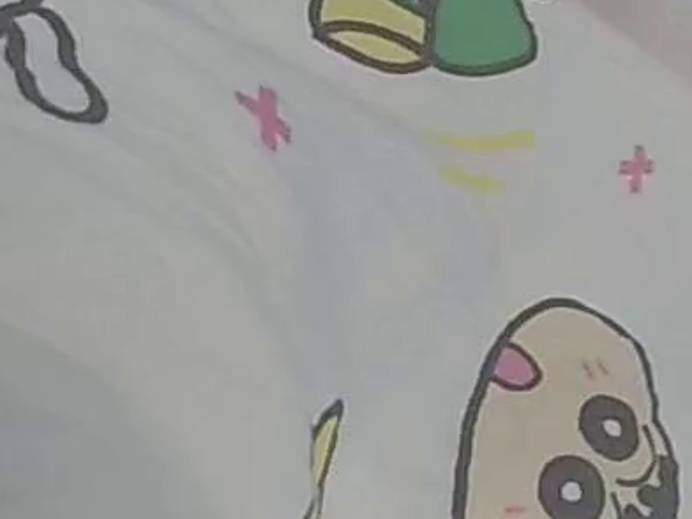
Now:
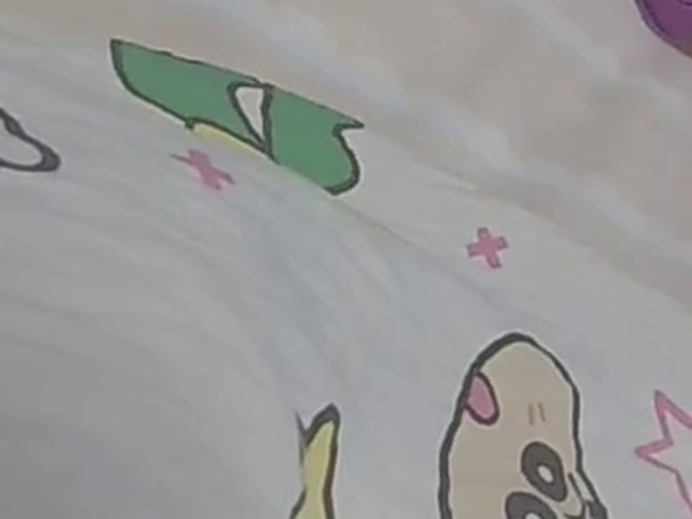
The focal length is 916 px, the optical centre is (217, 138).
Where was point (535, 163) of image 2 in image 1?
out of view
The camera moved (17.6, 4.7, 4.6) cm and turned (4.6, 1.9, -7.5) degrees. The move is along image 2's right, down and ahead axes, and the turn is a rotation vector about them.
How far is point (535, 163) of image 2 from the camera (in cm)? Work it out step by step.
Match in image 1: out of view, so can't triangulate
Estimated depth: about 30.0 cm
